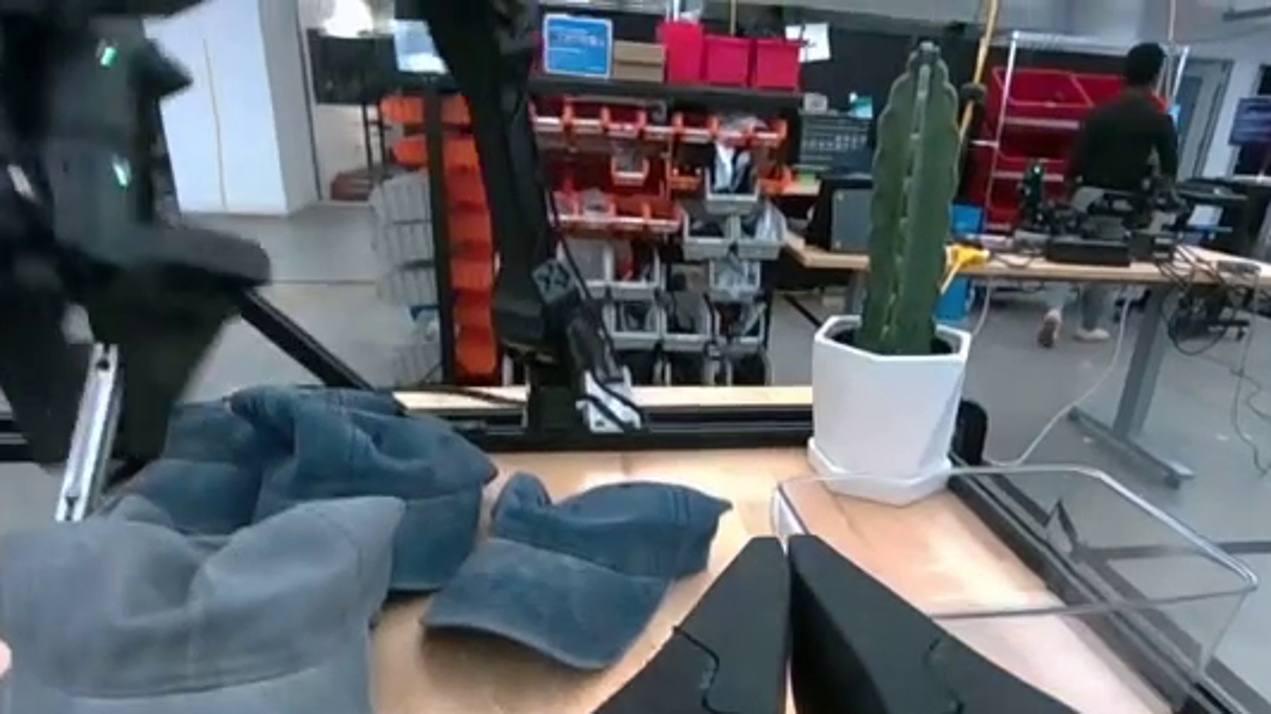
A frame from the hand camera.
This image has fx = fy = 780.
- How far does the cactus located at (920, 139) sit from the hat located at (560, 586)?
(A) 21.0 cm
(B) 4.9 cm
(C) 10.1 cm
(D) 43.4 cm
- (D)
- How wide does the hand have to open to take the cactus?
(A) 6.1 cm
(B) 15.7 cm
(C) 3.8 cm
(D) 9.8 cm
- (A)
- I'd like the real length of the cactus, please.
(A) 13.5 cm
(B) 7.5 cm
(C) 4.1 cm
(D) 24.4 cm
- (D)
